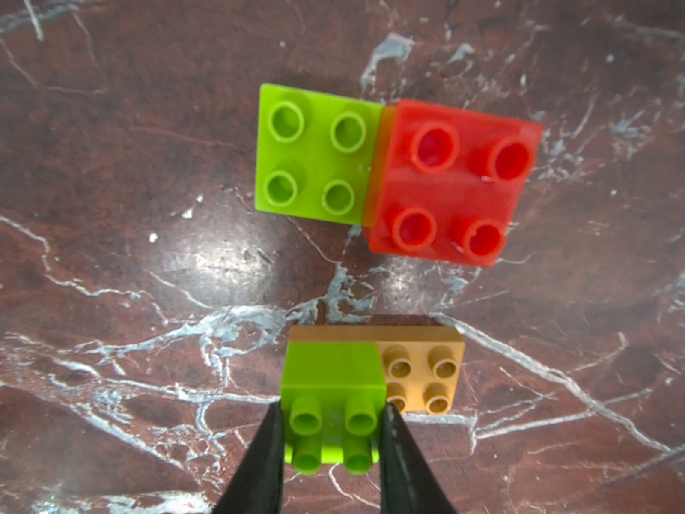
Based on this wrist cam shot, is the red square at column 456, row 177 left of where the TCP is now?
No.
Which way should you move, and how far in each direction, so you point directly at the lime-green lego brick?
Just 0 mm to the right and 17 mm up.
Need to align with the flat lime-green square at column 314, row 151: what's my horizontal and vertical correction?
5 mm to the left and 75 mm up, then it's aligned.
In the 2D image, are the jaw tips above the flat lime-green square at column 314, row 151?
No.
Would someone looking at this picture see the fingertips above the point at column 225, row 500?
Yes.
